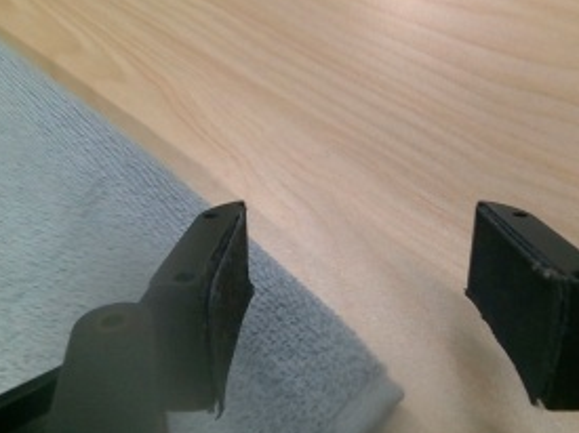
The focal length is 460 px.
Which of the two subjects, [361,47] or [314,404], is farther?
[361,47]

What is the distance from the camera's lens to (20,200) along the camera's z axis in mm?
179

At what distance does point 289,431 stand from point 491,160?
0.352ft

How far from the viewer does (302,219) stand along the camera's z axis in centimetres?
15.5

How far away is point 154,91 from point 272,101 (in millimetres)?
56

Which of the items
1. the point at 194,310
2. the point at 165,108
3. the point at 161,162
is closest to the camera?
the point at 194,310

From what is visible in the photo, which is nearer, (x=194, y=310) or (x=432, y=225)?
(x=194, y=310)

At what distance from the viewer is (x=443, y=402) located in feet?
0.39

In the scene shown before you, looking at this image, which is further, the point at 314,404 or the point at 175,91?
the point at 175,91

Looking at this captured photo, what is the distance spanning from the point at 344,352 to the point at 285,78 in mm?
125

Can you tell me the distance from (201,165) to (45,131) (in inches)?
2.81

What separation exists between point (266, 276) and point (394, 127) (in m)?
0.08

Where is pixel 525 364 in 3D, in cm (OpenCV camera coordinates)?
(4.2, 2.6, 7.8)

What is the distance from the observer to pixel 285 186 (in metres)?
0.16

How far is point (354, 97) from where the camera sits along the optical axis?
176mm

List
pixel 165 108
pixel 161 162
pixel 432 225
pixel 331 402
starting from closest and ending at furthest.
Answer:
pixel 331 402, pixel 432 225, pixel 161 162, pixel 165 108

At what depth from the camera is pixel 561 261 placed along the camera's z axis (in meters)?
0.07

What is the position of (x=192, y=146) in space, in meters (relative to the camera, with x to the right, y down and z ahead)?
(-0.038, -0.028, 0.182)

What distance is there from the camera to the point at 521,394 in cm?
11.5

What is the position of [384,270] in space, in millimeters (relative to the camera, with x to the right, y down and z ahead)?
(29, 16, 139)

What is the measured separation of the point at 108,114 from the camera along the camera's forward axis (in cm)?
20.3

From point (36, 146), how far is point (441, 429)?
18.1 cm

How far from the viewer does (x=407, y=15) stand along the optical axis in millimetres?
191
